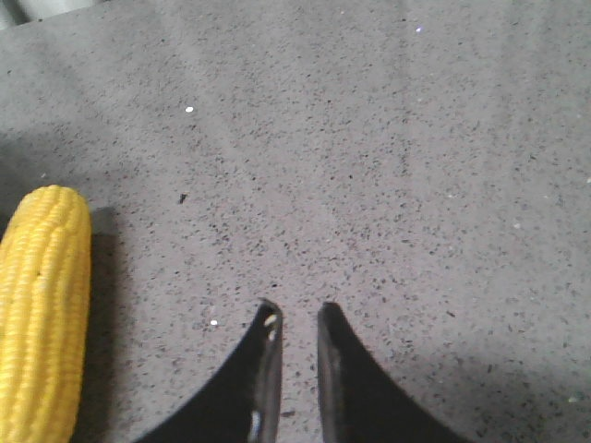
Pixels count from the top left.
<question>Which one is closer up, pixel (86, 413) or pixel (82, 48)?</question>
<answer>Pixel (86, 413).</answer>
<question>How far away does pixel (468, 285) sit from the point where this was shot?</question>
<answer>Approximately 21.9 cm.</answer>
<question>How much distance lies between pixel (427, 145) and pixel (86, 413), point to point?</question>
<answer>Approximately 23.7 cm.</answer>
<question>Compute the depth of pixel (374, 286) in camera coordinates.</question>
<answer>Approximately 22.9 cm.</answer>
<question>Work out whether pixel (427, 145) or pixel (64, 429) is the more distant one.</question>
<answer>Pixel (427, 145).</answer>
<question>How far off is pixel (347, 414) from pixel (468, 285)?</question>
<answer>Approximately 16.8 cm.</answer>
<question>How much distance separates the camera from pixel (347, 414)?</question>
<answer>Approximately 6.9 cm.</answer>
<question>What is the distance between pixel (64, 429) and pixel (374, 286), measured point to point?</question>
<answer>Approximately 15.2 cm.</answer>
